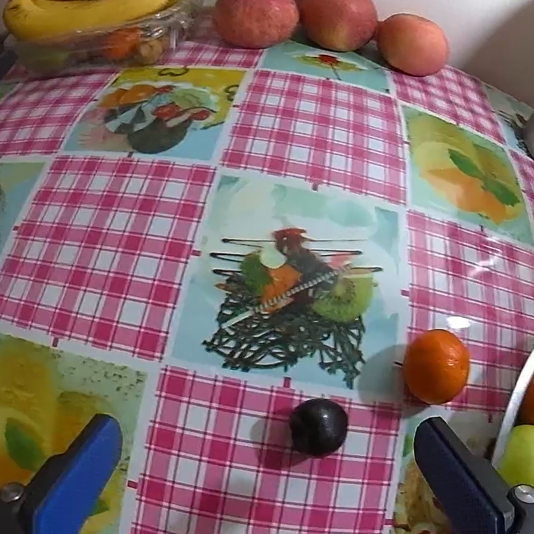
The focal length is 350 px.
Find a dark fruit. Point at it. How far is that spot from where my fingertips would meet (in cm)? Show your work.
Where the fingertips would meet: pixel (264, 405), depth ≈ 13.1 cm
Dark fruit: pixel (317, 421), depth ≈ 14.4 cm
Ahead = object depth − fingertip depth = 14.4 − 13.1 = 1.3 cm
Right of the fingertips ≈ 2.2 cm
Down from the fingertips ≈ 1.1 cm
Total distance = √(ahead² + right² + down²) = √(1.3² + 2.2² + 1.1²) = 2.8 cm
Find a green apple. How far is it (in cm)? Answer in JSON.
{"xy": [528, 462], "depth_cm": 12.7}
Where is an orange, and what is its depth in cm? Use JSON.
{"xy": [436, 364], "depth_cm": 14.6}
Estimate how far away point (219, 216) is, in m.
0.194
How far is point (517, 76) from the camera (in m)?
0.269
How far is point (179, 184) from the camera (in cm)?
19.9
